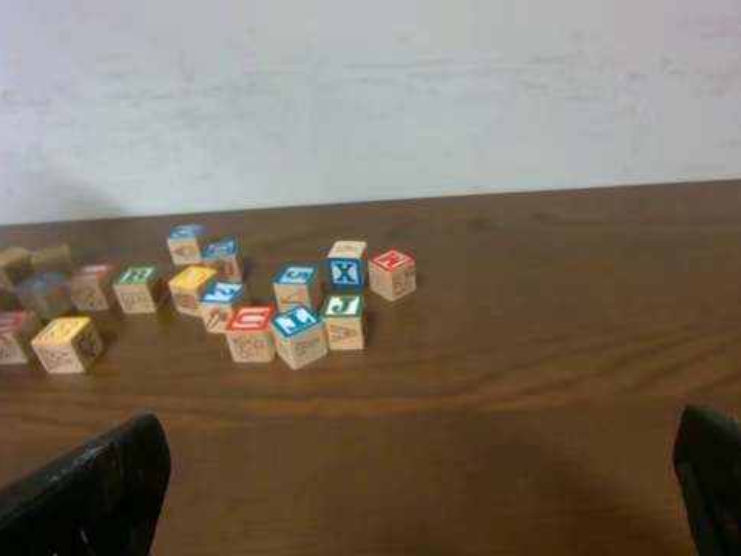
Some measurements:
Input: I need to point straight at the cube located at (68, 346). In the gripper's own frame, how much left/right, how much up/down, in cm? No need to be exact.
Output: 25 cm to the left / 12 cm down
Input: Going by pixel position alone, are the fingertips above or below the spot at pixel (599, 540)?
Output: Above
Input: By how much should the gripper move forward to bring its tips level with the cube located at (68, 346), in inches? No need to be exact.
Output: About 9 in
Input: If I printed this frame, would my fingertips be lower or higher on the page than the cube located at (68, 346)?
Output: Lower
